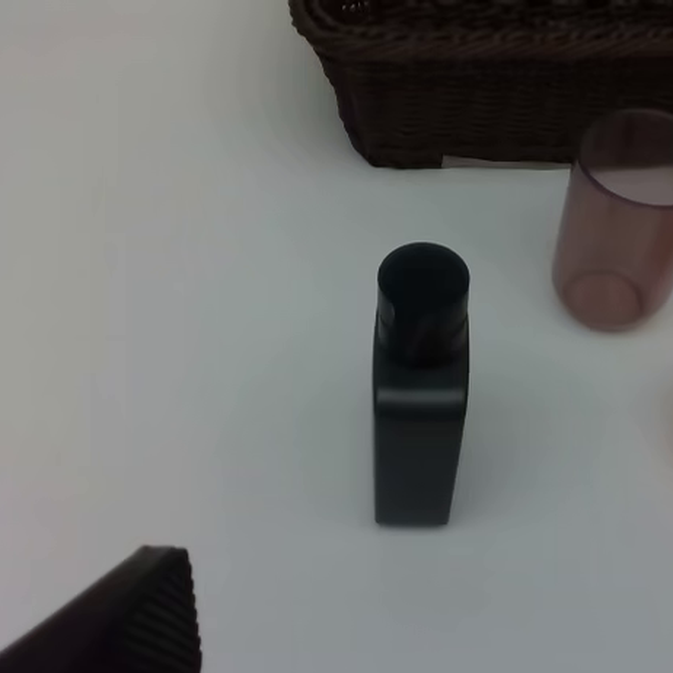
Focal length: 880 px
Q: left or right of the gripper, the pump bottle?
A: Left.
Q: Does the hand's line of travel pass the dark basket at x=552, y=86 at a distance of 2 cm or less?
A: No.
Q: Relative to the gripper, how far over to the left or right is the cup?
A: Something like 7.7 cm right.
